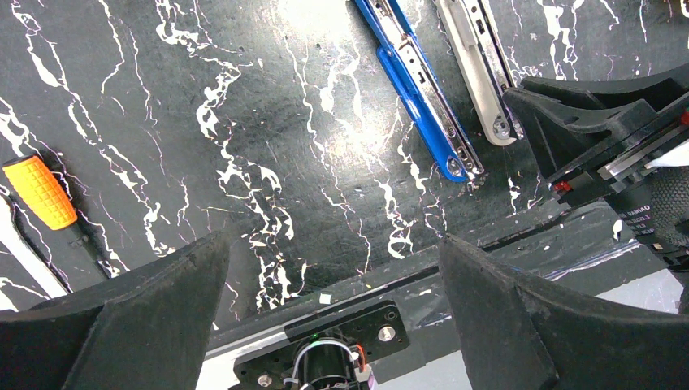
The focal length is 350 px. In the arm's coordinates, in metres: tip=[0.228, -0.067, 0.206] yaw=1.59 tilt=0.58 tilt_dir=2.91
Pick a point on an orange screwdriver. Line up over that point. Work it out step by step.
Orange screwdriver: pixel (34, 183)
Spot straight below the gripper: (302, 154)
Gap right in the picture ~ -0.218 m
Gap up in the picture ~ -0.012 m
Picture right, in the arm's axes = (cos(yaw), sin(yaw)) = (cos(1.59), sin(1.59)) = (-0.019, 1.000)
Picture up, in the arm's axes = (-sin(yaw), cos(yaw)) = (-1.000, -0.019)
Move = gap right * picture right + gap up * picture up = -0.218 * (-0.019, 1.000) + (-0.012) * (-1.000, -0.019) = (0.016, -0.218) m
New position = tip + move = (0.228, -0.067) + (0.016, -0.218) = (0.244, -0.285) m
Length of the move = sqrt(0.016**2 + (-0.218)**2) = 0.219 m
Lined up to begin with (within 0.02 m)? 0.219 >= 0.02, so no
